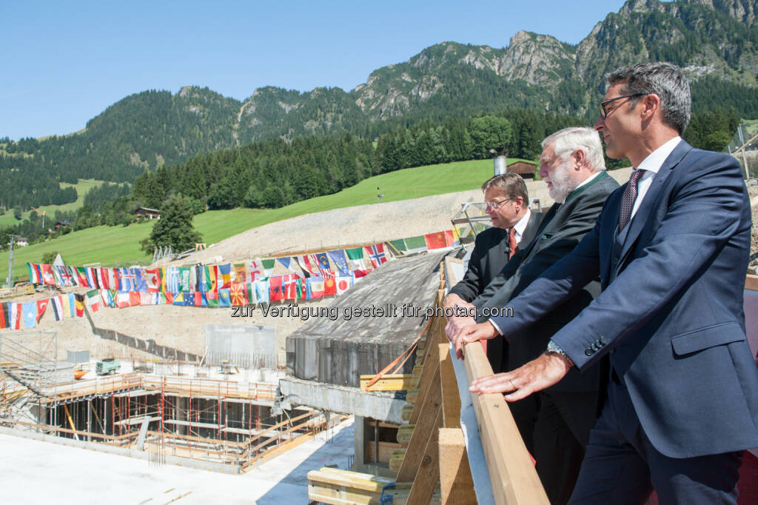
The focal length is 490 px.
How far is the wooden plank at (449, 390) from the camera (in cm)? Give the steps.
Endpoints: (447, 343), (452, 428)
Physical size ≈ 36.1 cm
Apparent size = √((452 − 447)² + (428 − 343)²) = 85 px
Distance from the camera = focal length × physical size ÷ apparent size = 490 × 36.1 ÷ 85 = 208.1 cm
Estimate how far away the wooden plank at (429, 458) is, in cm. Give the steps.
Endpoints: (440, 418), (412, 504)
Physical size ≈ 36.8 cm
Apparent size = √((440 − 412)² + (504 − 418)²) = 90 px
Distance from the camera = focal length × physical size ÷ apparent size = 490 × 36.8 ÷ 90 = 200.4 cm
